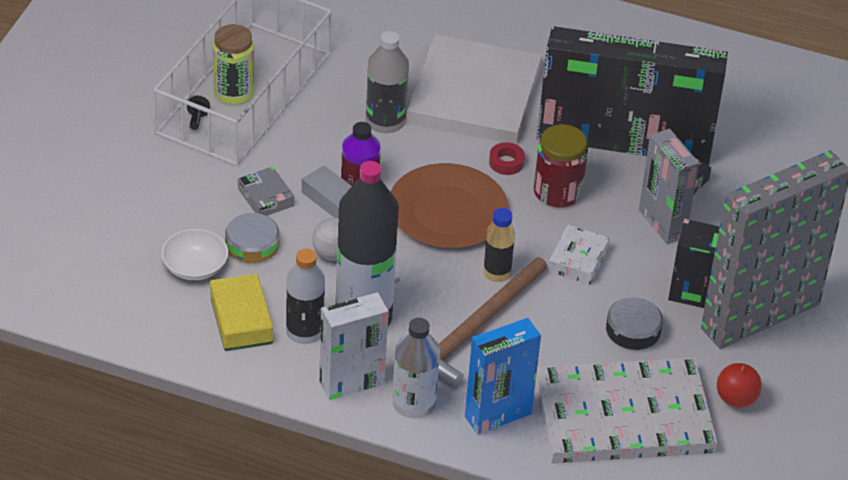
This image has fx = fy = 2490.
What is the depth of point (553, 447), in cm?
360.4
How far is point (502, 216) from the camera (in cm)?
378.7
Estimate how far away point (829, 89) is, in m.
4.220
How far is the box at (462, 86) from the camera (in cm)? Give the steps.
Real size: about 18.7 cm
Opposite edges: (419, 78), (529, 99)
Size in the image = sqrt((529 - 419)^2 + (99 - 78)^2) = 112 px
Distance = focal length * real size / size in the image = 2490 * 18.7 / 112 = 415.7 cm
